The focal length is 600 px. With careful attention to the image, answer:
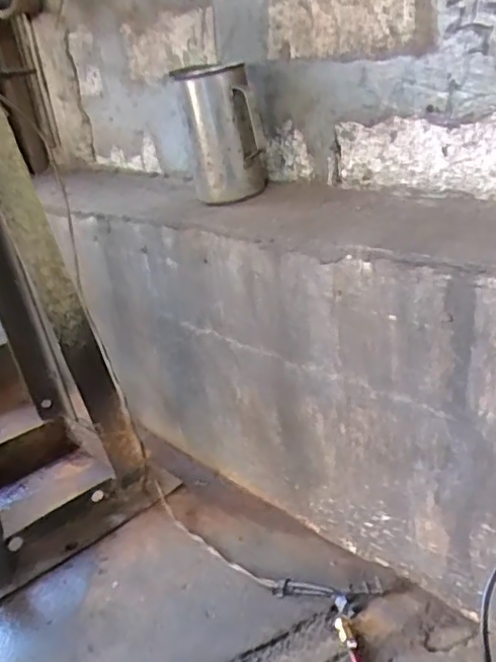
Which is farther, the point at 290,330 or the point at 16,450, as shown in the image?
the point at 16,450

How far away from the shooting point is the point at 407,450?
30.77 inches

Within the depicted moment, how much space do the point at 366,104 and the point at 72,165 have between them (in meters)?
1.005

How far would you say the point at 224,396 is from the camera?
1083 millimetres

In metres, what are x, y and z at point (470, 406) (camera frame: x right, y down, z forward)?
(0.256, 0.087, 0.681)

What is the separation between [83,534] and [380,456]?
0.586 metres

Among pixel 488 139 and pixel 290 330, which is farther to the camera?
pixel 290 330

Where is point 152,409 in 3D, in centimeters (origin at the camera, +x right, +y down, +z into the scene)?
(-21.2, 17.4, 133.5)

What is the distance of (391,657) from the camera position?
2.542ft

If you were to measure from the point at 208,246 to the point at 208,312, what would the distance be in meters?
0.139

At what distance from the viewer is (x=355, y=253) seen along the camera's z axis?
731 millimetres

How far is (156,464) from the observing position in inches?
50.20

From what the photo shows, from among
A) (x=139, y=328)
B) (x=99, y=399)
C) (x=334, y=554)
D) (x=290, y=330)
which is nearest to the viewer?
(x=290, y=330)

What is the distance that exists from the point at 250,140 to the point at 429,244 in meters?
0.434

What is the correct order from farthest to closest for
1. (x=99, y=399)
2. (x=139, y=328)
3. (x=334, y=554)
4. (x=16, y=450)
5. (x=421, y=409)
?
1. (x=16, y=450)
2. (x=139, y=328)
3. (x=99, y=399)
4. (x=334, y=554)
5. (x=421, y=409)

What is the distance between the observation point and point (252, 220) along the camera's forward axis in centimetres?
91.9

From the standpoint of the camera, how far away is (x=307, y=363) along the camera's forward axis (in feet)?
2.863

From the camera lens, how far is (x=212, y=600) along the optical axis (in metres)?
0.908

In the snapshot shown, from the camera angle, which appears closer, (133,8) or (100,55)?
(133,8)

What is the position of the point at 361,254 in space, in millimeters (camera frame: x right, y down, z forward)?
(139, -93, 723)

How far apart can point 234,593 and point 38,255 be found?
2.067 ft

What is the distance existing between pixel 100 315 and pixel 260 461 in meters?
0.528

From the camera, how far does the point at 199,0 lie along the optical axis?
1053 mm
